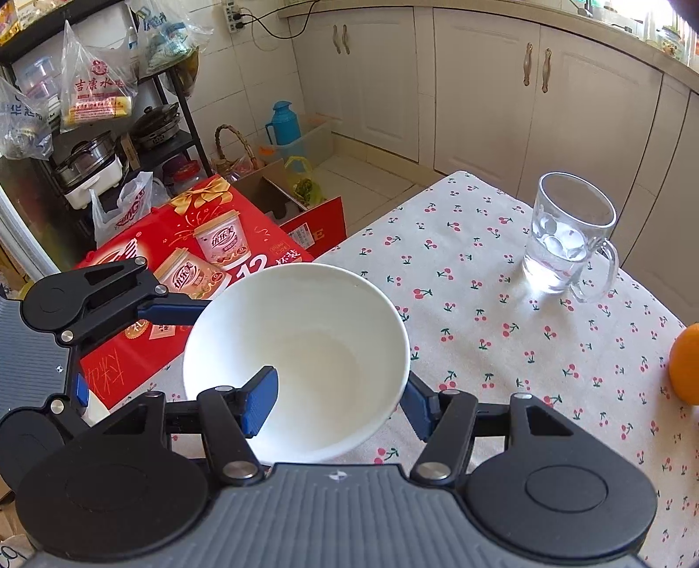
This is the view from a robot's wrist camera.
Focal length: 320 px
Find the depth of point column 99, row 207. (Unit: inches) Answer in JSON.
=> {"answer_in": 33.4}
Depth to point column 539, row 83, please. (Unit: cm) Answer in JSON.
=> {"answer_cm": 70.6}
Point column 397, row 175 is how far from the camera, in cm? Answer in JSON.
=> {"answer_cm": 145.6}
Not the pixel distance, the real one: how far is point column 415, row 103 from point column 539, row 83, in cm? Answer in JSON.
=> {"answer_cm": 52.7}
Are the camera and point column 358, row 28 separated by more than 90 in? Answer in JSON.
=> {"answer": false}
